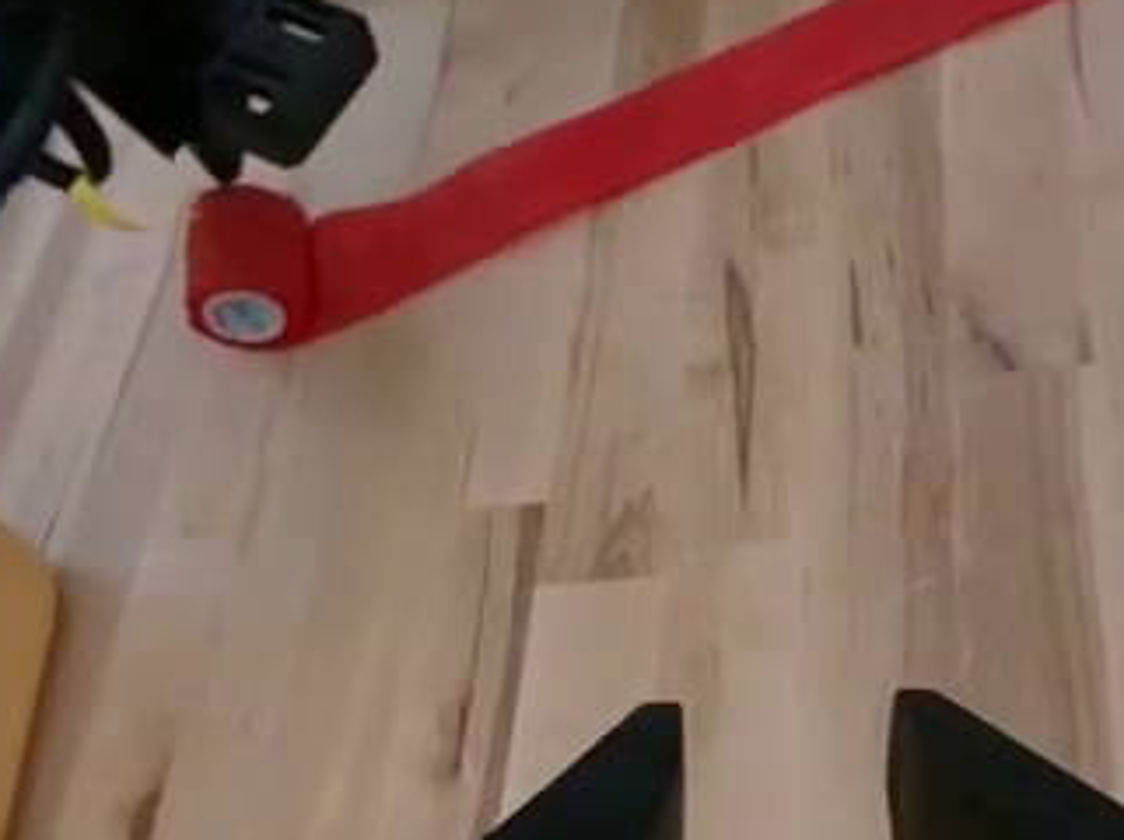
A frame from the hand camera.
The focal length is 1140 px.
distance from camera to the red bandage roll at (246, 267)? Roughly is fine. 0.45 m
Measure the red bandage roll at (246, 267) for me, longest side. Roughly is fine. 0.07 m
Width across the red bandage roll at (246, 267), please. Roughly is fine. 0.05 m
